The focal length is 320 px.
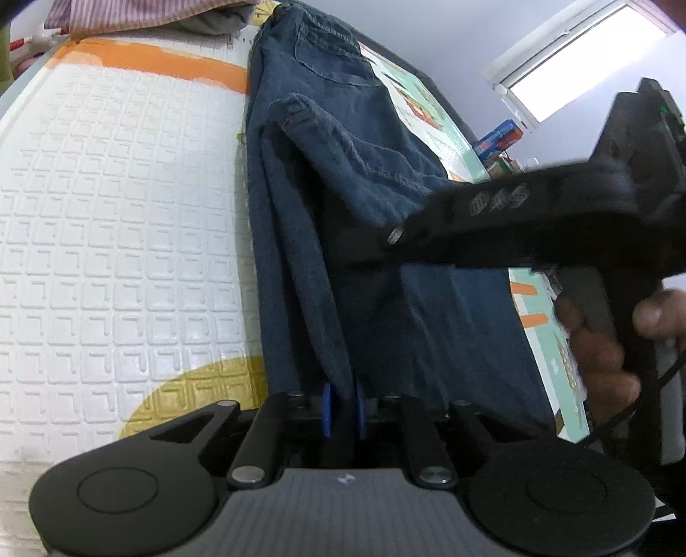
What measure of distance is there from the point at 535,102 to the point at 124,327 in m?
1.878

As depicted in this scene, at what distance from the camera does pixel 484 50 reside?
133.4 centimetres

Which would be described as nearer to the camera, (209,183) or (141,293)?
(141,293)

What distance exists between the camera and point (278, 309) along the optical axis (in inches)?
6.58

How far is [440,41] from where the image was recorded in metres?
1.409

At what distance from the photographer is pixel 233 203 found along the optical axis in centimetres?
19.5

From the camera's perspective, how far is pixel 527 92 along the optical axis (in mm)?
1266

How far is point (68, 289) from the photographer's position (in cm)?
10.9

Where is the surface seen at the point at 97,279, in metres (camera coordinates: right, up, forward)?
(-0.120, 0.010, 0.121)

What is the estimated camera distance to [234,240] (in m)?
0.184

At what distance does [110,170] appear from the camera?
0.147m

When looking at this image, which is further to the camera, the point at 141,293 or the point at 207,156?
the point at 207,156

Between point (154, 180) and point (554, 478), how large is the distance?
0.226 metres

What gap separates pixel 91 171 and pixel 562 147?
173.2 centimetres

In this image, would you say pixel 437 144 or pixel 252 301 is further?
pixel 437 144

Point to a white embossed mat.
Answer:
(106,214)

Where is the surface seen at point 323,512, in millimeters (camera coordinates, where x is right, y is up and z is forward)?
(-4, -35, 46)

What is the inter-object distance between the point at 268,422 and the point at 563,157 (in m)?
1.707
